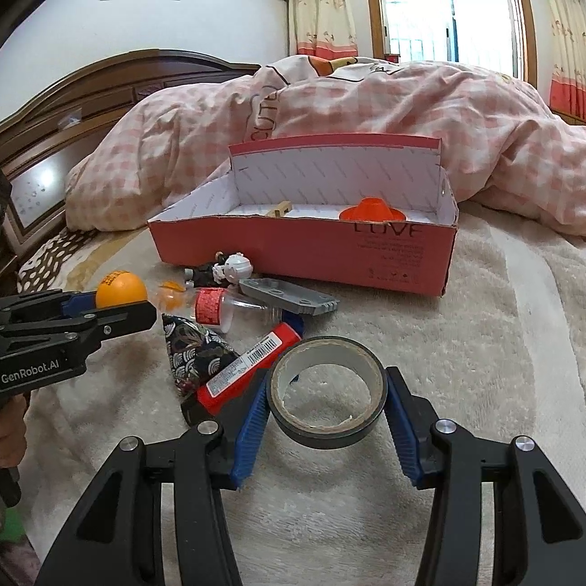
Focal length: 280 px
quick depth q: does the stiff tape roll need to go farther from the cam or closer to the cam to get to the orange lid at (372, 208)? farther
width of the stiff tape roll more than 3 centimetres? Yes.
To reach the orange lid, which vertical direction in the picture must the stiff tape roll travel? up
